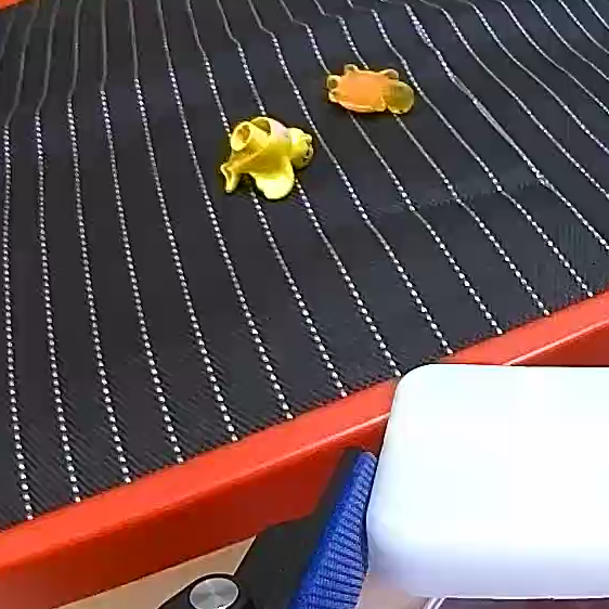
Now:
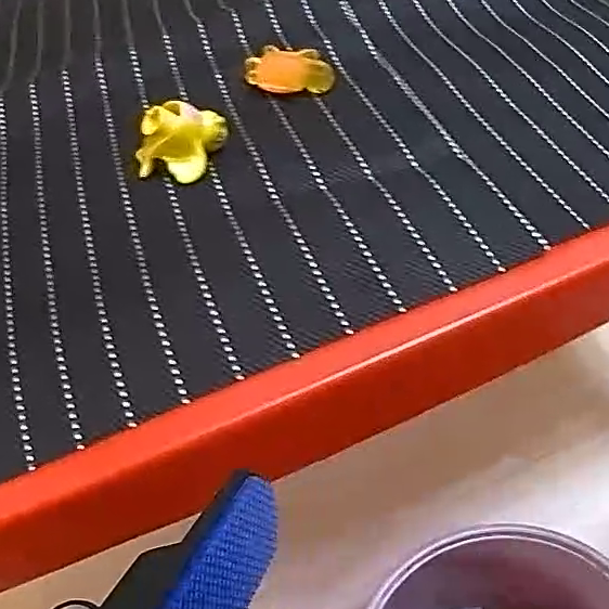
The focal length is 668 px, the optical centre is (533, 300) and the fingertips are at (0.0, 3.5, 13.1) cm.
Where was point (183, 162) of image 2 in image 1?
[270, 179]
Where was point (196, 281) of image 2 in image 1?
[293, 298]
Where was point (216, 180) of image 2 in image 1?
[304, 197]
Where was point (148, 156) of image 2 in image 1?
[234, 171]
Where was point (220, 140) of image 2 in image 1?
[307, 158]
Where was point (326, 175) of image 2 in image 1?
[415, 196]
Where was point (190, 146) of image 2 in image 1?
[279, 163]
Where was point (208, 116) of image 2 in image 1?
[295, 134]
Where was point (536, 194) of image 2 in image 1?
out of view
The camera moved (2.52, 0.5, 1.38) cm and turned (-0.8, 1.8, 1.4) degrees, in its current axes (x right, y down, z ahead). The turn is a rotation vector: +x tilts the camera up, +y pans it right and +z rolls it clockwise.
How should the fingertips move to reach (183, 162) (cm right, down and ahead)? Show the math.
In image 1: (270, 179)
Lens distortion: too large to triangulate
Estimated depth ≈ 24.6 cm
Right of the camera ≈ -14.6 cm
Down from the camera ≈ -5.7 cm
From the fingertips = (right, down, depth) − fingertips = (-14.6, -5.7, 24.6) − (0.0, 3.5, 13.1) = (-14.6, -9.2, 11.5) cm
Is that point where the fingertips would close? no
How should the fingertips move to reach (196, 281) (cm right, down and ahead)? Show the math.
In image 1: (293, 298)
Lens distortion: too large to triangulate
Estimated depth ≈ 21.8 cm
Right of the camera ≈ -12.1 cm
Down from the camera ≈ -0.7 cm
From the fingertips = (right, down, depth) − fingertips = (-12.1, -0.7, 21.8) − (0.0, 3.5, 13.1) = (-12.1, -4.2, 8.7) cm
Is that point where the fingertips would close? no
